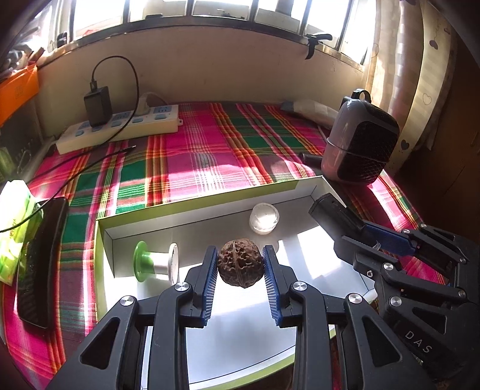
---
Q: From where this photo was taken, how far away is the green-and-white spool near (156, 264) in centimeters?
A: 12.1 cm.
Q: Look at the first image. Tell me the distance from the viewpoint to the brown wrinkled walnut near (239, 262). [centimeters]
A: 10.3 cm.
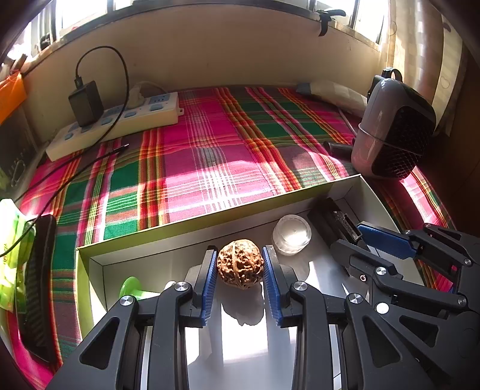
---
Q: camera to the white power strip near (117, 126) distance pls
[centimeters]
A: 20.4 cm.
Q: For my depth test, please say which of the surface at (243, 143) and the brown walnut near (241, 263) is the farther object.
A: The surface at (243, 143).
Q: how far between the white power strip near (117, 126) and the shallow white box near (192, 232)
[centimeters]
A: 21.0 cm.
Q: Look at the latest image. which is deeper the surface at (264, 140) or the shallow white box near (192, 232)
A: The surface at (264, 140).
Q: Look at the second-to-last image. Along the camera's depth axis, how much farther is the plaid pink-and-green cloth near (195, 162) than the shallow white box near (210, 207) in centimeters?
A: 6.7 cm.
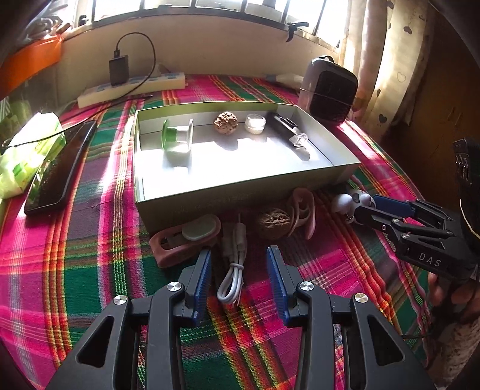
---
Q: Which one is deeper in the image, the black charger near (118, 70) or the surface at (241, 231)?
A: The black charger near (118, 70).
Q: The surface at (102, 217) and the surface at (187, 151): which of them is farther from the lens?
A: The surface at (187, 151).
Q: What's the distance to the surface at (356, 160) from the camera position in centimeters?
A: 19.2 cm.
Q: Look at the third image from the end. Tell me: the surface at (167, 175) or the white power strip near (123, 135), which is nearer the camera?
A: The surface at (167, 175).
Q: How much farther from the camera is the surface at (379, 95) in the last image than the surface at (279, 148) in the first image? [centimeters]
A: 27.2 cm.
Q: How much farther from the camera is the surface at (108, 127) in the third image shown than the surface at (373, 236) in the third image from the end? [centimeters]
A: 9.0 cm.
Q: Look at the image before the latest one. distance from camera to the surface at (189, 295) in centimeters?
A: 7.4 cm.
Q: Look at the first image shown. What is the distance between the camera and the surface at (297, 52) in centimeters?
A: 33.3 cm.
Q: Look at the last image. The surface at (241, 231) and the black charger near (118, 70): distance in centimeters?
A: 41.1 cm.
